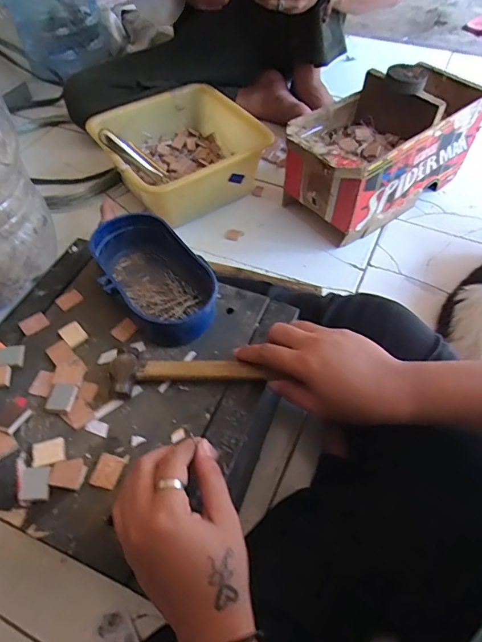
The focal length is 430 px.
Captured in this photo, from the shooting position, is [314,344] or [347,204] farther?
[347,204]

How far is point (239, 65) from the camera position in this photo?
1.017 metres

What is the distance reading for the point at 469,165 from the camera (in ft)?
4.097

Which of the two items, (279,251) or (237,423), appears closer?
(237,423)

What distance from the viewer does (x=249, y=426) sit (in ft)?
1.209

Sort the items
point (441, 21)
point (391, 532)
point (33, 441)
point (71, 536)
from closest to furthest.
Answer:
point (71, 536)
point (33, 441)
point (391, 532)
point (441, 21)

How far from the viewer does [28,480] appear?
0.336m

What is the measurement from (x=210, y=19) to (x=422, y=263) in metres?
0.720

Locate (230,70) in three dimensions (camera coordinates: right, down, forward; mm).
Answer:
(-26, -609, 1043)

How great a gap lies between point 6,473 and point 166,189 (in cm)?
49.4

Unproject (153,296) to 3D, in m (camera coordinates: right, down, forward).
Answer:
(-0.091, -0.025, 0.446)

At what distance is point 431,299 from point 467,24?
63.31 inches

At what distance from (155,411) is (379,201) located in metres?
0.543

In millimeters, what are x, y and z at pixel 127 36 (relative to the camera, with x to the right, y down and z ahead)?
(-321, -804, 1213)

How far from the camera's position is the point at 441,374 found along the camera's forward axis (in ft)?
1.078

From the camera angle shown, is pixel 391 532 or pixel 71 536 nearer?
pixel 71 536

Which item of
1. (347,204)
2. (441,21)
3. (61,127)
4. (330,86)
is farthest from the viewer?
(441,21)

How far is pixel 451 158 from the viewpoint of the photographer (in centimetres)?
80.6

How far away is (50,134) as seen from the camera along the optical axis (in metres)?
0.960

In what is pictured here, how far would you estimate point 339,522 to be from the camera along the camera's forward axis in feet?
1.614

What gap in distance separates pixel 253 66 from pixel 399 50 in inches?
24.93

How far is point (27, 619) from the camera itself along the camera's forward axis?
1.487ft

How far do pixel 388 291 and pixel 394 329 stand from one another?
254mm
